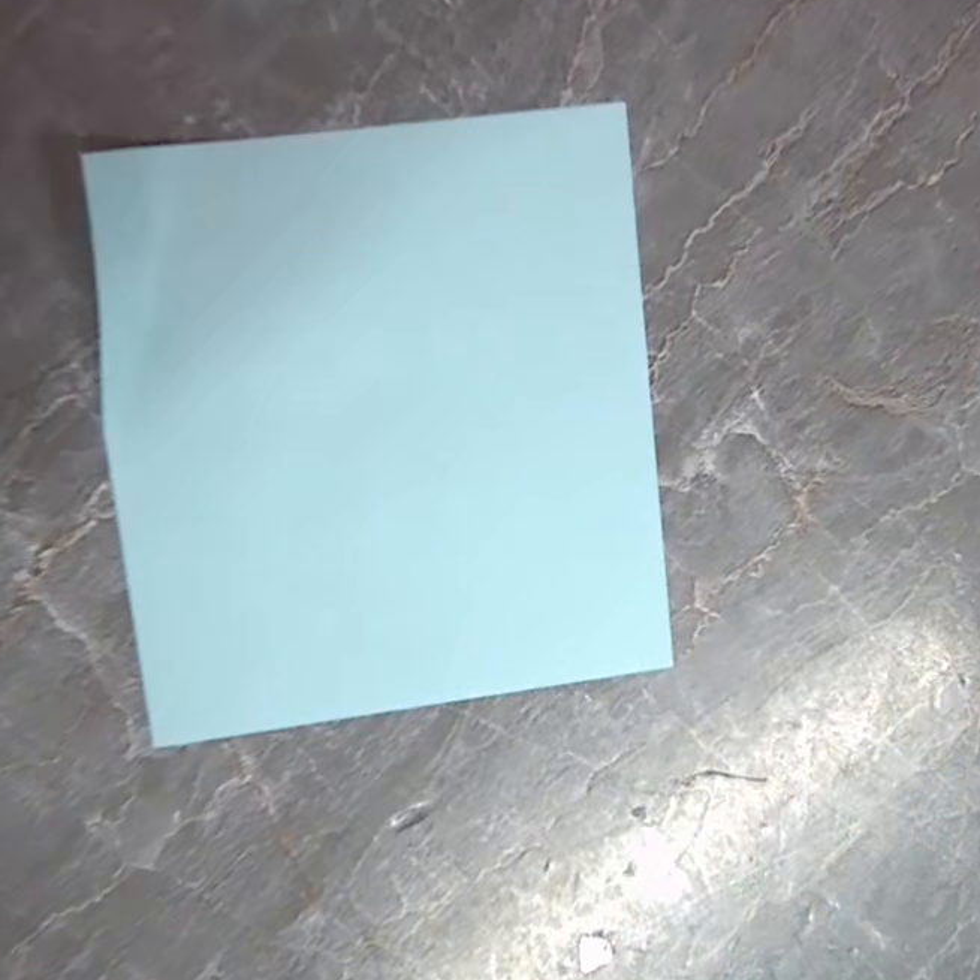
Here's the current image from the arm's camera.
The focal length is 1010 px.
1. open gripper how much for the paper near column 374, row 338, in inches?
roughly 4.7 in
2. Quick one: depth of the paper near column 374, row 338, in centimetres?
Around 21.8 cm.
